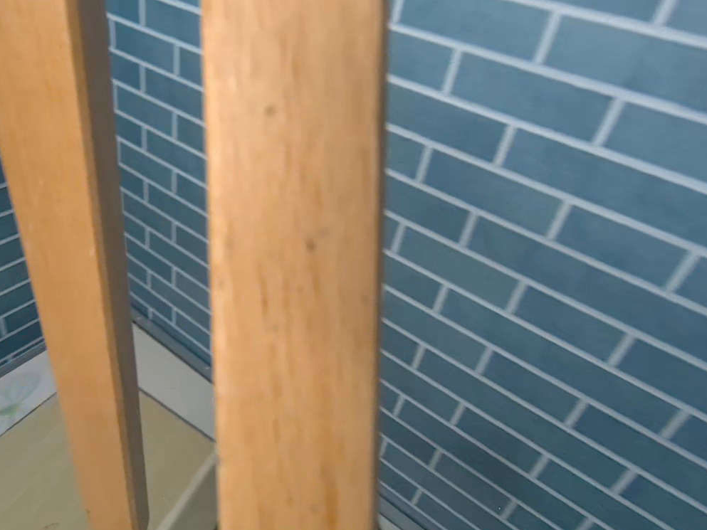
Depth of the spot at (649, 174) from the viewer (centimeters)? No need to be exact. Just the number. 40
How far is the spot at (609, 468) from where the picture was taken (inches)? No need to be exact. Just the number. 20
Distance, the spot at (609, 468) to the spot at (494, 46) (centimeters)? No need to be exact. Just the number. 39
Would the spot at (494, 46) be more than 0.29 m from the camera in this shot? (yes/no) Yes
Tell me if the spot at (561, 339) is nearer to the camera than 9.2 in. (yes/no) No
